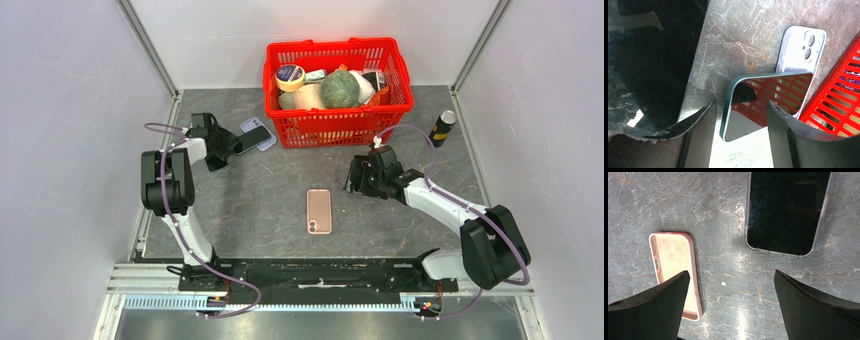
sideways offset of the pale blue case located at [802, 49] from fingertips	Right: 80 mm.
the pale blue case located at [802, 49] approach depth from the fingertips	79 mm.
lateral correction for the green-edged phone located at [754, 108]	Right.
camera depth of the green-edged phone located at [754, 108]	159 mm.
